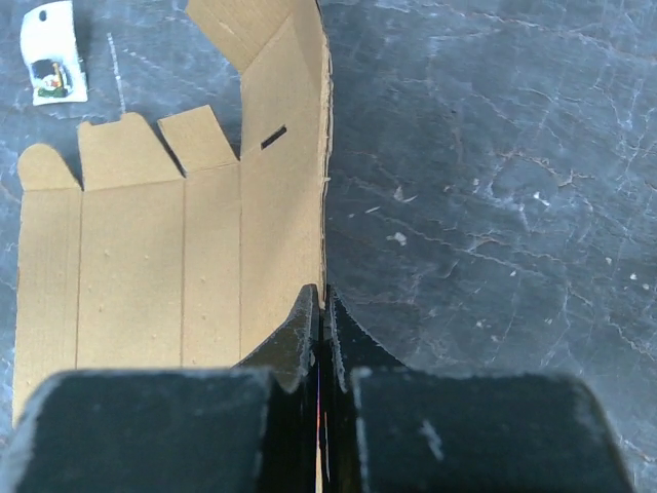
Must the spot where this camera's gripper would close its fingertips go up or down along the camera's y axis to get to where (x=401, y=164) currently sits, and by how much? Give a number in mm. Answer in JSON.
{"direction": "up", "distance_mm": 65}

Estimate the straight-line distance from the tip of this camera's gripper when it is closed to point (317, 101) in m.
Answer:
0.082

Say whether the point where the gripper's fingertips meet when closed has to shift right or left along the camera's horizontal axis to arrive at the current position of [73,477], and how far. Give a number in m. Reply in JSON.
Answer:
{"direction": "left", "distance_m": 0.016}

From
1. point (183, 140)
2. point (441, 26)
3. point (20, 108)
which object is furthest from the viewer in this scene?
point (20, 108)

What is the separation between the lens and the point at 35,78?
0.297 meters

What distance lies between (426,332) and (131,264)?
0.192 meters

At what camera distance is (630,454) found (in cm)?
20.1

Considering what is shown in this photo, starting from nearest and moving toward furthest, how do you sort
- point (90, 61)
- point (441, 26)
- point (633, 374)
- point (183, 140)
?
1. point (633, 374)
2. point (441, 26)
3. point (183, 140)
4. point (90, 61)

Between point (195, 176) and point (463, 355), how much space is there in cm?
19.9

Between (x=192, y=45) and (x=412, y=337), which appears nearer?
(x=412, y=337)

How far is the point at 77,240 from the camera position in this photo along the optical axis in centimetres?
28.2

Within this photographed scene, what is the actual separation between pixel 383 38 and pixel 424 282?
14.3 centimetres

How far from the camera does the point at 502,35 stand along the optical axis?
212 millimetres

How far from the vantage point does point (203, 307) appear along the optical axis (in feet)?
0.787

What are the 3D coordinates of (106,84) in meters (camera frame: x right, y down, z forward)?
(-0.161, -0.118, 0.290)

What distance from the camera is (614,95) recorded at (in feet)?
0.651

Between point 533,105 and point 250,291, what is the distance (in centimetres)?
18.0

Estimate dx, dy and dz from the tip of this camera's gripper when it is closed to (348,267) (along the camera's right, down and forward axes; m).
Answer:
(0.015, -0.006, 0.091)

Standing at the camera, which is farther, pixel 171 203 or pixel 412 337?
pixel 171 203

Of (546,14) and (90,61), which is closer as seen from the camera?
(546,14)

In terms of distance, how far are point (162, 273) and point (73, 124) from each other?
0.481 feet

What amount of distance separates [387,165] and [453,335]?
0.338 feet

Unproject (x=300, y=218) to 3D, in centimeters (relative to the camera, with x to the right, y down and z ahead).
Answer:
(-1.2, -1.3, 18.0)

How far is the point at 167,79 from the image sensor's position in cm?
27.4

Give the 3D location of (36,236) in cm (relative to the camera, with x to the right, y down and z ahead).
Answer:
(-21.8, -0.8, 29.8)

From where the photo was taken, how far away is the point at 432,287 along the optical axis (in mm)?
227

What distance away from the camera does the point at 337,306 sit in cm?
12.0
